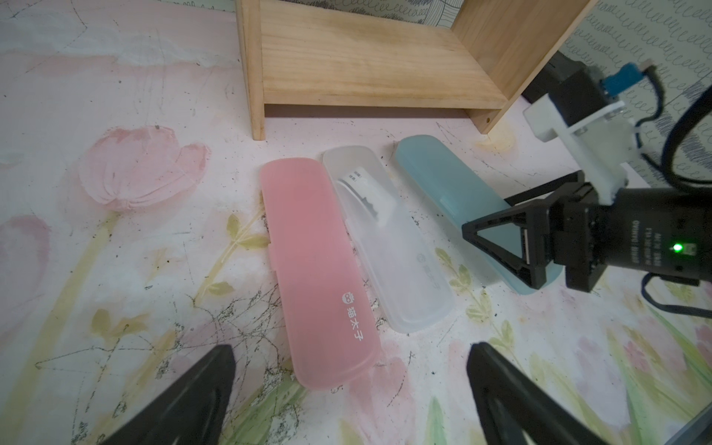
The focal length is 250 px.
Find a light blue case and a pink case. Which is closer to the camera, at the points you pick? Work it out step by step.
Light blue case: pixel (451, 184), depth ~ 29.2 cm
Pink case: pixel (335, 343), depth ~ 20.1 cm
Comparison: 20.1 < 29.2
Answer: pink case
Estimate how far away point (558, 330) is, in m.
0.282
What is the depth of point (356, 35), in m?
0.374
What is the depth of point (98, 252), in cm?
21.0
